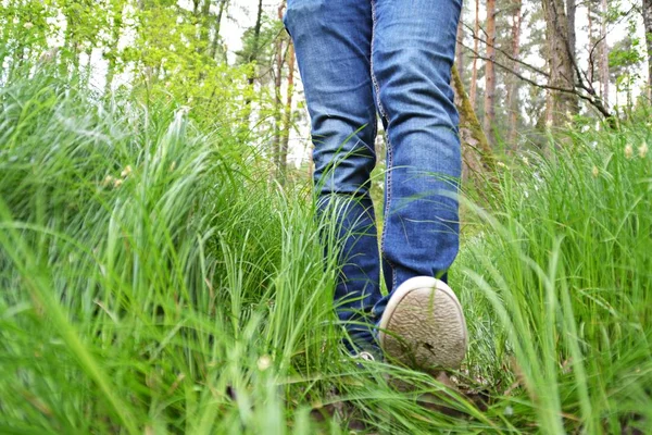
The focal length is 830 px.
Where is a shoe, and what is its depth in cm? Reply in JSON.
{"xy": [424, 326], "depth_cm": 102.7}
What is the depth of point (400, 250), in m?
1.13
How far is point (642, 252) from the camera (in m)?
0.95
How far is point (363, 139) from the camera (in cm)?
128.0
